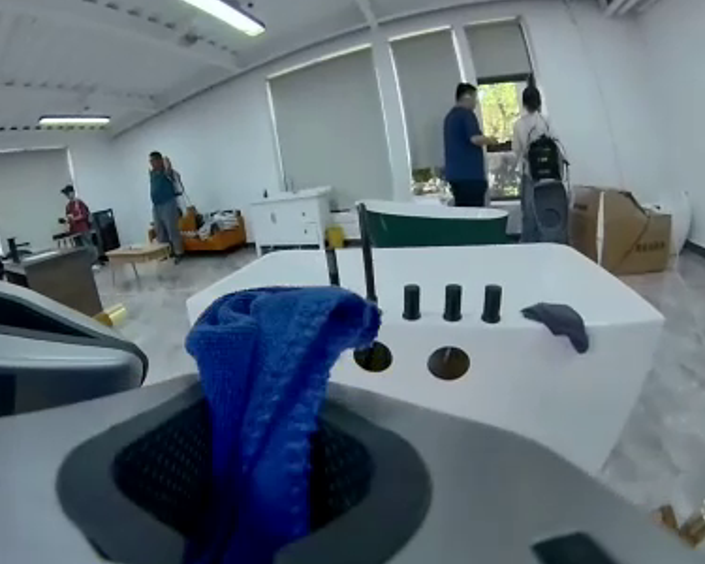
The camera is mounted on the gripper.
The point at column 220, row 111 lies at roughly 3.5m from the camera.
Of the blue cloth at column 267, row 343 and the point at column 250, row 224, nearest the camera position is the blue cloth at column 267, row 343.
Between the point at column 360, row 258 and the point at column 384, row 220, the more distant from the lens is the point at column 384, row 220.
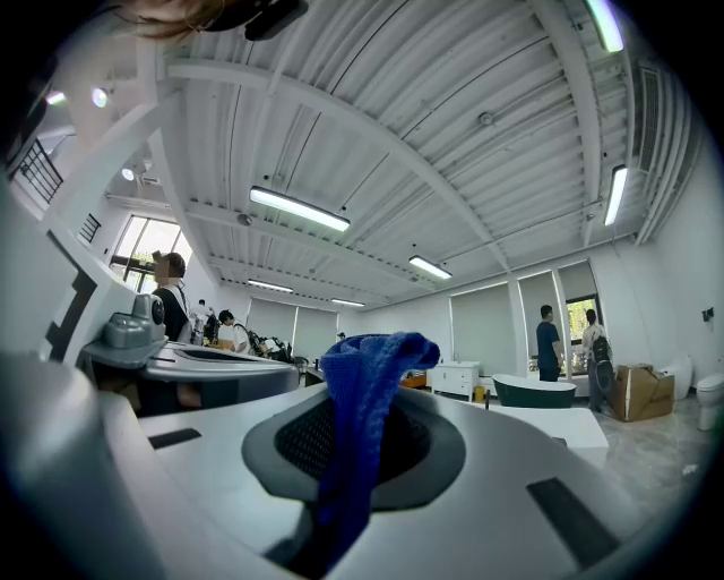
The point at column 263, row 212 lies at roughly 2.2m from the camera.
Of the cloth at column 368, row 386 and the point at column 222, row 279, nearest the camera position is the cloth at column 368, row 386.
Between the point at column 256, row 201 and the point at column 350, row 184, the more distant from the lens is the point at column 350, row 184.
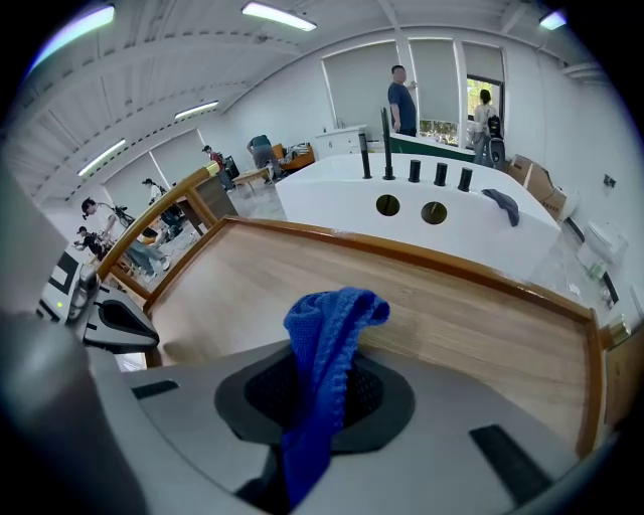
The point at column 316, row 246 lies at roughly 0.2m from the camera.
Of the cloth at column 327, row 338 and the point at column 407, row 269, nearest the camera position is the cloth at column 327, row 338.
Between the point at column 295, row 242 and the point at column 184, row 224, the more distant from the lens is the point at column 184, row 224.
